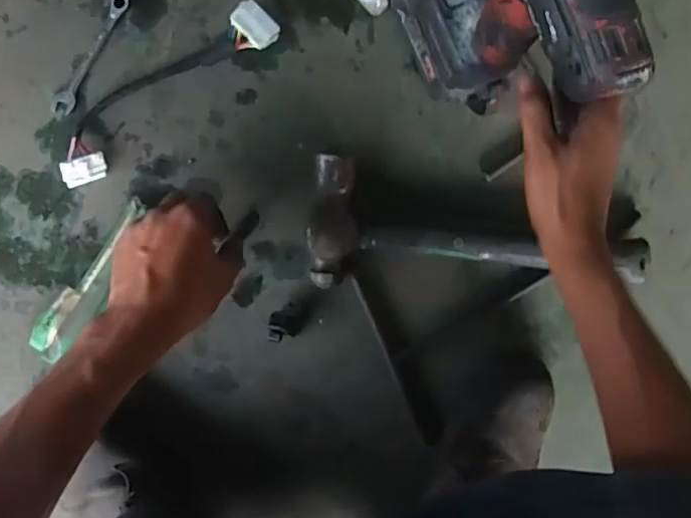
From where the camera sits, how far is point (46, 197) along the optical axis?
500 millimetres

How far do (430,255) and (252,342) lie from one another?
17.8 cm

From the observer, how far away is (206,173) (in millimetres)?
519

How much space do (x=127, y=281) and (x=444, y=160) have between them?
0.300m

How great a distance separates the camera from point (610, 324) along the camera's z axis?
368 mm

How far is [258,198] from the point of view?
1.751ft

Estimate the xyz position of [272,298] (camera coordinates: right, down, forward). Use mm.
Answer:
(-65, 35, 545)

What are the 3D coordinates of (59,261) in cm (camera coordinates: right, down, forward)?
(-25.4, 0.2, 51.0)

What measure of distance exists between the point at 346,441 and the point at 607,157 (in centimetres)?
35.5

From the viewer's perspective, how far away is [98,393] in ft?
1.159

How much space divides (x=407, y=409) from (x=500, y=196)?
21.4 centimetres

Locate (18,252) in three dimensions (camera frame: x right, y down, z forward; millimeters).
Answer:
(-292, -7, 500)

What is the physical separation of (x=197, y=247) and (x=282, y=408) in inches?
8.56

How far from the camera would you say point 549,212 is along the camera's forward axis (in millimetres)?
386

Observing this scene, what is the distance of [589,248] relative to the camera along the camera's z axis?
1.242 ft

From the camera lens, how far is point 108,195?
1.669 feet

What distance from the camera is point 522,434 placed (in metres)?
0.552
